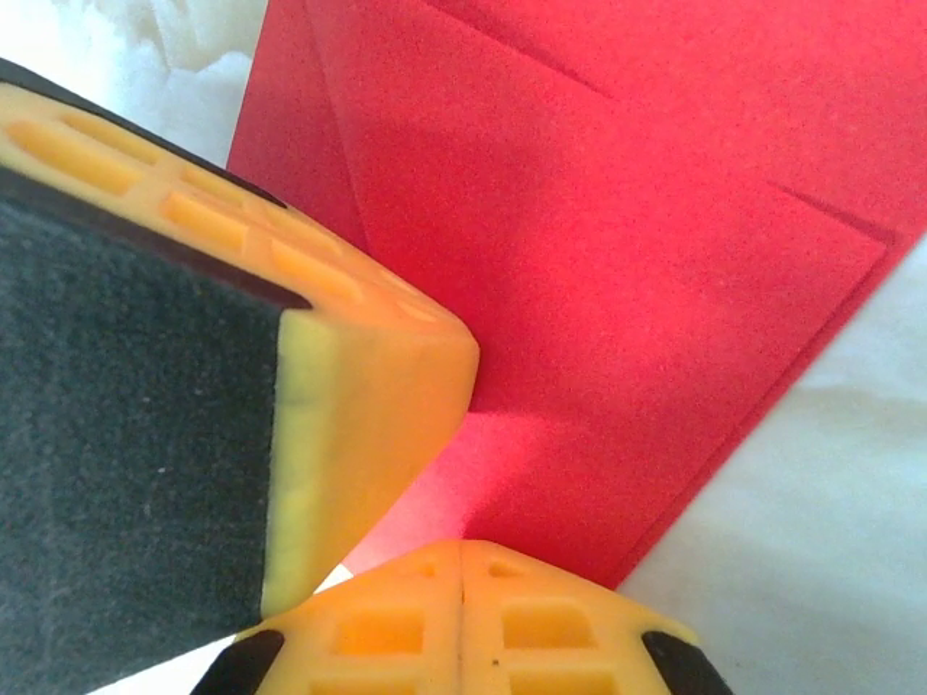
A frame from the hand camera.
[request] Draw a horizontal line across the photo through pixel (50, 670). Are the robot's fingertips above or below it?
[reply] above
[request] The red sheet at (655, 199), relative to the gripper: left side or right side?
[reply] right
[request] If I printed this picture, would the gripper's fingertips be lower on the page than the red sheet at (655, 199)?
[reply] yes
